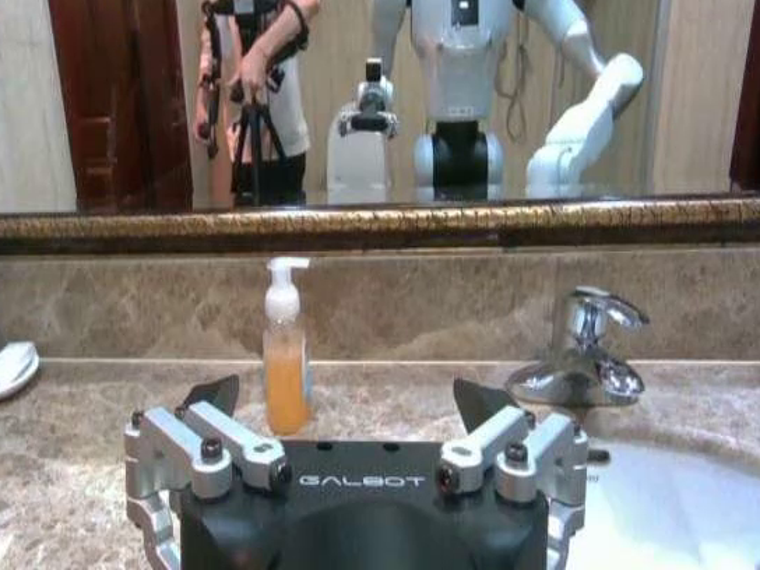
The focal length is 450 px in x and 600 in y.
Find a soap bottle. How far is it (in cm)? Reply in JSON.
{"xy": [285, 366], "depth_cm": 51.5}
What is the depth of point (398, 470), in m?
0.128
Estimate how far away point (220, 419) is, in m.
0.143
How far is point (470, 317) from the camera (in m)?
0.604
